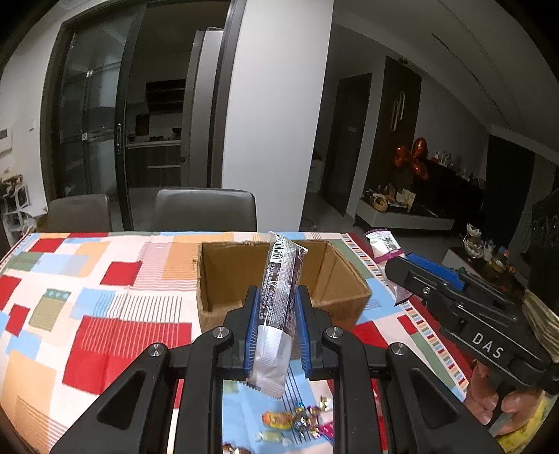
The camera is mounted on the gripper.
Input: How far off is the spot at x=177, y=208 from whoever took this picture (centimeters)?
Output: I'd say 68.1cm.
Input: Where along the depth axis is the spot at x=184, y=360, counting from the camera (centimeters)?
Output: Depth: 6.4cm.
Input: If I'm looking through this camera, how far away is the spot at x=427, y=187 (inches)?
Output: About 97.6in.
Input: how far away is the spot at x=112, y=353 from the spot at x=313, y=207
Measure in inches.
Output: It's about 119.1in.
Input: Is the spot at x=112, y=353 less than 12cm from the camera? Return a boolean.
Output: False
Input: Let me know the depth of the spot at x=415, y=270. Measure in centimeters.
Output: 12.2cm or so.
